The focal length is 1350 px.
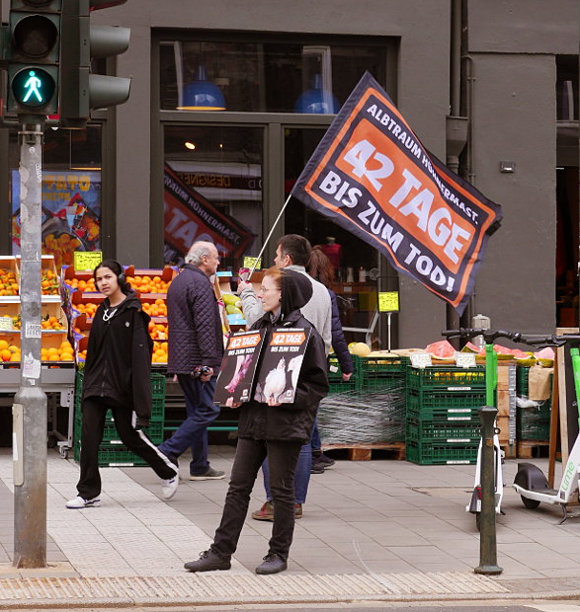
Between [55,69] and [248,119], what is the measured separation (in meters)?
7.46

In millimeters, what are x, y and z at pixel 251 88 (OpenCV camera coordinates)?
(-439, -2481, 15386)

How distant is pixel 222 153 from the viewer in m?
15.3

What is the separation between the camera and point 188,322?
454 inches

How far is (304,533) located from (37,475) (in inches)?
89.2

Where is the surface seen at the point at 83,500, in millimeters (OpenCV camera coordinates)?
(-1586, 1499, 10354)

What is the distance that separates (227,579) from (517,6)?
988 centimetres

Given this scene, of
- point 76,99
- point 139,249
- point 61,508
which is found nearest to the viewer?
point 76,99

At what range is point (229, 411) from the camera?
45.2 feet

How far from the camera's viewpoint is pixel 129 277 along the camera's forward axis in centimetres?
1395

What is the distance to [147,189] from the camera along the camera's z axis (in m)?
15.0

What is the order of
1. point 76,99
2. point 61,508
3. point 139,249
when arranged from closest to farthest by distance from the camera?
point 76,99 → point 61,508 → point 139,249

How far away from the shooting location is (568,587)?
8107 millimetres

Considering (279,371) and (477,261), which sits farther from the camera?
(477,261)

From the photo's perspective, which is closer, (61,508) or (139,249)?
(61,508)

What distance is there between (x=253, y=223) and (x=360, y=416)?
320 centimetres

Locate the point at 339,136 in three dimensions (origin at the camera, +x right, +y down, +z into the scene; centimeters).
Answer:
(42, -143, 1138)

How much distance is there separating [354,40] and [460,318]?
11.3 ft

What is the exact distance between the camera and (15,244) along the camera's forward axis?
48.4 ft

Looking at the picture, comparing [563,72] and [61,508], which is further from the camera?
[563,72]

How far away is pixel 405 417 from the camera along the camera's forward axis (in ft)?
43.7

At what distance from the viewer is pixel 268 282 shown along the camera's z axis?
847 centimetres

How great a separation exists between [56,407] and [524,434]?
4741mm
